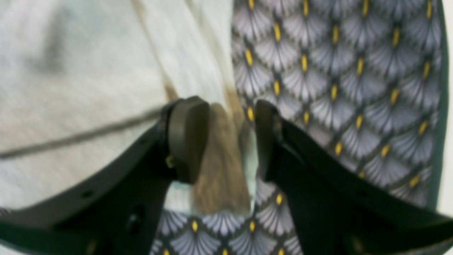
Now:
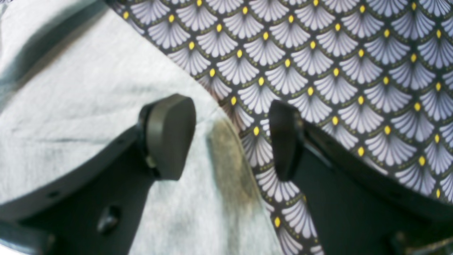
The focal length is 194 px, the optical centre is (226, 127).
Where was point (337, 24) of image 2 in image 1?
out of view
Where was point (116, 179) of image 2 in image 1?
on the gripper
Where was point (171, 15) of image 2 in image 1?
out of view
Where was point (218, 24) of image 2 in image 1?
out of view
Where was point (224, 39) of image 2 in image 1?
out of view
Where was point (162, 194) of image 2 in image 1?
[72, 104]
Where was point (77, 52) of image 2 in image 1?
out of view
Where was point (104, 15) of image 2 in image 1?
out of view
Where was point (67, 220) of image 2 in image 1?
on the gripper
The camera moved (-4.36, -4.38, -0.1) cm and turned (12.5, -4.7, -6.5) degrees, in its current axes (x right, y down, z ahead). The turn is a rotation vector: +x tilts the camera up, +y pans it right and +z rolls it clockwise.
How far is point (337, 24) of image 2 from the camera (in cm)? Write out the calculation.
In image 1: out of view, so can't triangulate
Depth by eye ≈ 16.2 cm
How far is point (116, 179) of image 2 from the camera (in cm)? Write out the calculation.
In image 1: it moves with the camera, so can't triangulate
Depth by eye ≈ 6.7 cm
